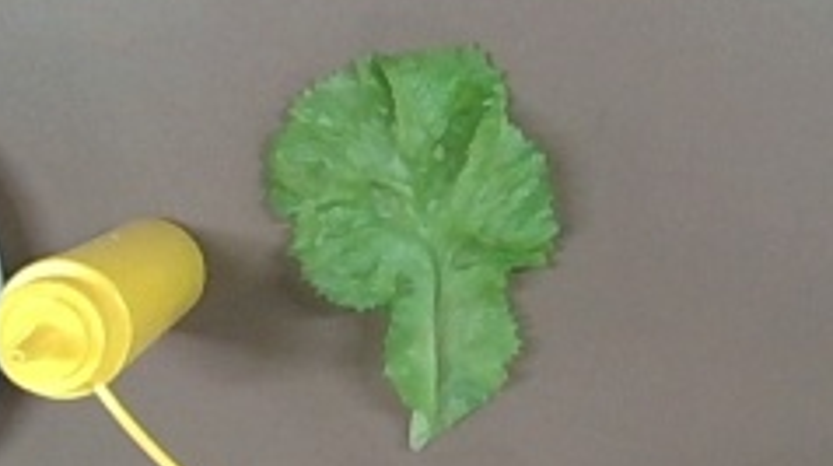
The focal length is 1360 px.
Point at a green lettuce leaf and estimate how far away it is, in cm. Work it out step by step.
Pixel: (407, 183)
Endpoints: (347, 67), (507, 374)
Apparent size = √((507 - 347)² + (374 - 67)²) = 346 px
Physical size ≈ 14.7 cm
Depth = focal length · physical size / apparent size = 1360 · 14.7 / 346 = 57.8 cm
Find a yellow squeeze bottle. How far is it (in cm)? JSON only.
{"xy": [82, 313], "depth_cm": 44.5}
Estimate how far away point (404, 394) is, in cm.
57.7
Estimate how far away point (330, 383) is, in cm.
59.9
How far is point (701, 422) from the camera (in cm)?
59.5
